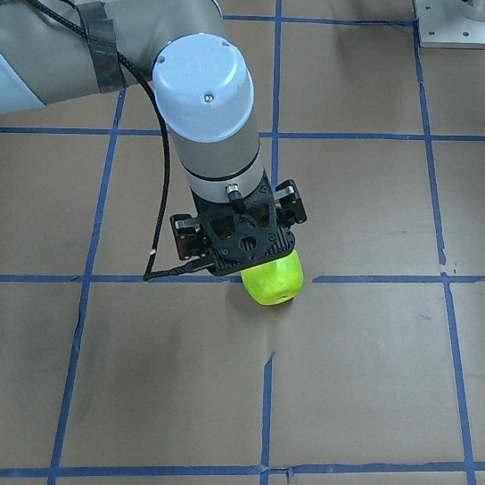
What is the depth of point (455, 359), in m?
0.809
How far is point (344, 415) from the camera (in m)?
0.769
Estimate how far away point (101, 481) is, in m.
0.718
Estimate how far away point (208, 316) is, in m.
0.826
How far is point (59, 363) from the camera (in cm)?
78.5
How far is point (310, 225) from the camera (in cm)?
89.7
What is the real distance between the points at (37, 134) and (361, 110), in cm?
50.2
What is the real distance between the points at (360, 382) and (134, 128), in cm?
51.2
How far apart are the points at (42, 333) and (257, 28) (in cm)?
59.7
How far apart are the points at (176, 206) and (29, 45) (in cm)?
41.3
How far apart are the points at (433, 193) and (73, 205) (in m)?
0.528
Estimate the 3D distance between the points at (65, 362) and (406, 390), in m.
0.433
